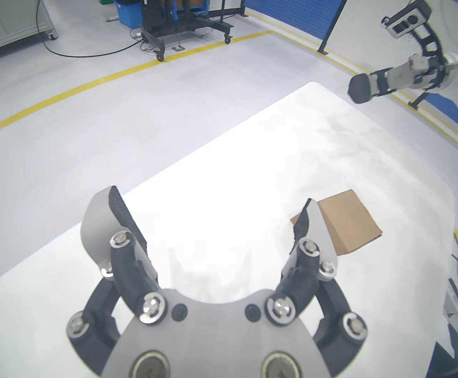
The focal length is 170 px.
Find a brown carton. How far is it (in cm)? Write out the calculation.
Pixel: (350, 224)
Edges: (341, 193), (360, 246)
Size in pixels = √((360 − 341)² + (246 − 193)²) = 56 px
Real size ≈ 8.6 cm
Depth = focal length × real size / size in pixels = 170 × 8.6 / 56 = 26.1 cm
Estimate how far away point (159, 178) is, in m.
0.32
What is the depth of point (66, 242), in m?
0.25
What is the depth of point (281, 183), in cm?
36.2
